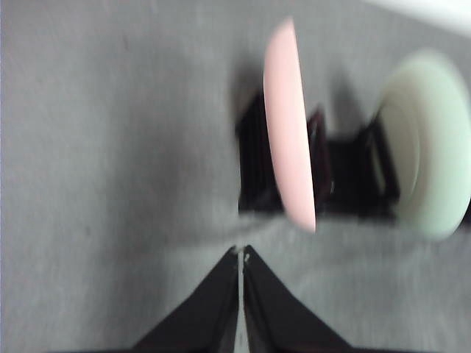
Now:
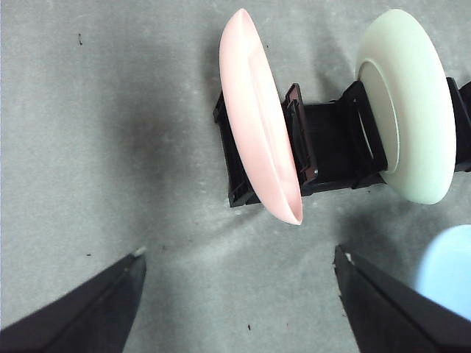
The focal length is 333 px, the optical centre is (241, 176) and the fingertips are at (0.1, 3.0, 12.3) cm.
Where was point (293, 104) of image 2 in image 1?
[315, 127]
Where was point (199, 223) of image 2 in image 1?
[205, 222]
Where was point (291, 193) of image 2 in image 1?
[311, 198]
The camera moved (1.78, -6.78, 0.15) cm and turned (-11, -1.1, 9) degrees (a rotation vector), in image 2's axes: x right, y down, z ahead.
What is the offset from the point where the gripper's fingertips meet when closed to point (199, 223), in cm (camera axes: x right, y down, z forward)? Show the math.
In image 1: (205, 222)
Lens distortion: small
Without the rotation = (205, 222) rotated by (11, 1.1, -9) degrees = (214, 163)
Parallax in y = 163 − 223 = -60 px
Pixels from centre = 163 − 176 = -13 px
Depth = (focal length × move down − pixels from centre × move ahead) ÷ parallax = (333 × (-6.78) − (-13) × 0.15) ÷ (-60) = (-2257.74 − (-1.95)) ÷ (-60) = -2255.79 ÷ (-60) = 37.6 cm
Right of the camera = (x − centre x) × depth ÷ focal length = (199 − 241) × 37.6 ÷ 333 = -4.7 cm
Down from the camera = (y − centre y) × depth ÷ focal length = (223 − 176) × 37.6 ÷ 333 = 5.3 cm
From the fingertips = (right, down, depth) − fingertips = (-4.7, 5.3, 37.6) − (0.1, 3.0, 12.3) = (-4.8, 2.3, 25.3) cm
Is that point where the fingertips would close? no
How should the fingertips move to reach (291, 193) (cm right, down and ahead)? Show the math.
In image 1: (311, 198)
Lens distortion: small
Without the rotation = (311, 198) rotated by (11, 1.1, -9) degrees = (316, 122)
Parallax in y = 122 − 193 = -71 px
Pixels from centre = 122 − 176 = -54 px
Depth = (focal length × move down − pixels from centre × move ahead) ÷ parallax = (333 × (-6.78) − (-54) × 0.15) ÷ (-71) = (-2257.74 − (-8.1)) ÷ (-71) = -2249.64 ÷ (-71) = 31.7 cm
Right of the camera = (x − centre x) × depth ÷ focal length = (291 − 241) × 31.7 ÷ 333 = 4.8 cm
Down from the camera = (y − centre y) × depth ÷ focal length = (193 − 176) × 31.7 ÷ 333 = 1.6 cm
From the fingertips = (right, down, depth) − fingertips = (4.8, 1.6, 31.7) − (0.1, 3.0, 12.3) = (4.7, -1.4, 19.4) cm
Is that point where the fingertips would close? no
